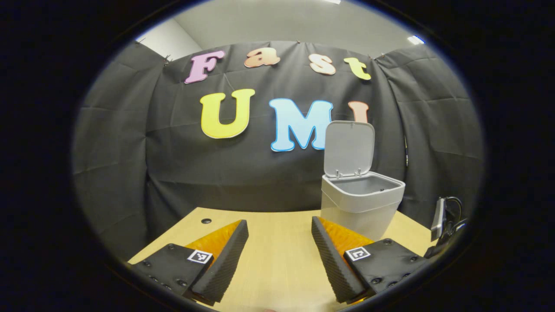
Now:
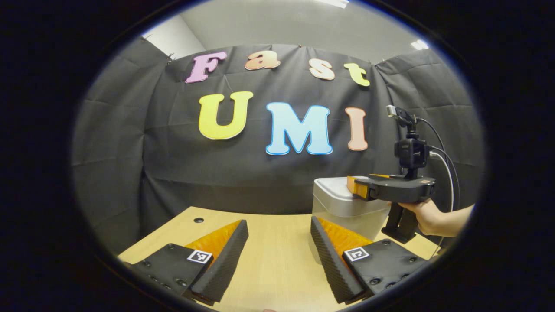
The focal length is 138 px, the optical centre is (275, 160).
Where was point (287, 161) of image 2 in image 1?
[293, 157]
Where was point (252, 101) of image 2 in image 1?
[254, 98]
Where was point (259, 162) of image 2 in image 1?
[265, 160]
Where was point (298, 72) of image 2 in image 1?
[299, 67]
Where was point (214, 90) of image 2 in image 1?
[215, 89]
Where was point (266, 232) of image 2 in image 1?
[274, 230]
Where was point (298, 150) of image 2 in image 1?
[303, 145]
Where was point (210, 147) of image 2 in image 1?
[214, 147]
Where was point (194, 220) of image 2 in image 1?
[201, 221]
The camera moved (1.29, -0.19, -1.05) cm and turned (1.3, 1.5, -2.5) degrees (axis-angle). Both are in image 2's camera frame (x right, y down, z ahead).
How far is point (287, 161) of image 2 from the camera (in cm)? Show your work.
In image 1: (293, 157)
Lens distortion: small
Without the rotation = (293, 157) rotated by (-1.3, -1.5, 2.5) degrees = (289, 161)
Parallax in x = 289 - 287 = 2 px, too small to triangulate
Estimated depth ≈ 84.6 cm
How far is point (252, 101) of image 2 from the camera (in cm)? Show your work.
In image 1: (254, 98)
Lens distortion: too large to triangulate
Estimated depth ≈ 82.8 cm
